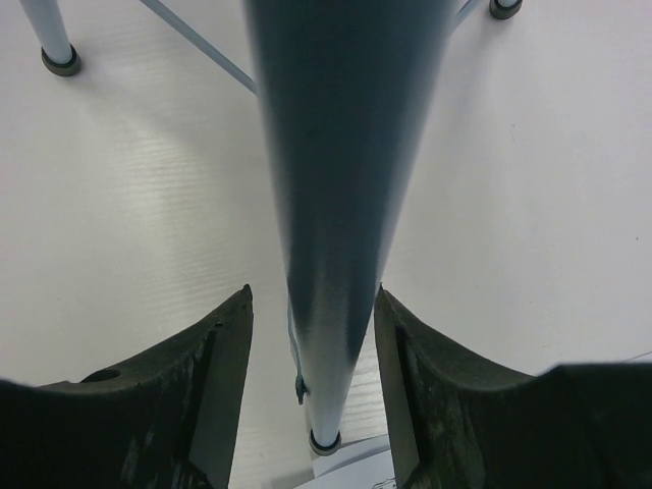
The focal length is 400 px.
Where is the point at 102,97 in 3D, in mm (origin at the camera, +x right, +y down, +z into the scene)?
(-146, -96, 255)

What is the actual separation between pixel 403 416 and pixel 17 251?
0.266 metres

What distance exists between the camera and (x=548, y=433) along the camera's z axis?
0.129 ft

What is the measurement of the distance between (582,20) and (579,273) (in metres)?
0.173

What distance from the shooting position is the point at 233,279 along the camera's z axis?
254mm

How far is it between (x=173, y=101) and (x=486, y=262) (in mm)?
229

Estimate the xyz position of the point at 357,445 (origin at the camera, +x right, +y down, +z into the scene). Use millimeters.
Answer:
(18, 126, 252)

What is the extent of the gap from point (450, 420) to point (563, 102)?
0.281 meters

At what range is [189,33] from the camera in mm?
258

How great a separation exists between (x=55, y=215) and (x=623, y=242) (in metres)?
0.373

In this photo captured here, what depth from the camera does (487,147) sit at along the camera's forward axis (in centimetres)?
26.5

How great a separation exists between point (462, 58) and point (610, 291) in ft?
0.607

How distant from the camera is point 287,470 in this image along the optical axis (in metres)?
0.250

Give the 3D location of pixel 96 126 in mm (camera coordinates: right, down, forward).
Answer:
(-149, -77, 254)

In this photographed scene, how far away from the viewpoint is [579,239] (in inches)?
10.42

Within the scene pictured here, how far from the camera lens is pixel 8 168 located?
251 mm

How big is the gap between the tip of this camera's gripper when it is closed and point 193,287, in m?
0.131

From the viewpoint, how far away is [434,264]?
0.853 feet

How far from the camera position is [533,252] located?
10.35 inches

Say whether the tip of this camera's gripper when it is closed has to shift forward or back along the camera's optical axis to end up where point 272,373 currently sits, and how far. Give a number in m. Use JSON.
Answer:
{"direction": "forward", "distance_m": 0.103}

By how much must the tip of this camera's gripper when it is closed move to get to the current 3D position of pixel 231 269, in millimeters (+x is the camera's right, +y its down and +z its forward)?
(-56, -5, 105)

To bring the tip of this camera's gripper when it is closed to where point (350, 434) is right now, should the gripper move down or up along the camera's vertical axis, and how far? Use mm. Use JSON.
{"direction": "down", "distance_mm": 99}
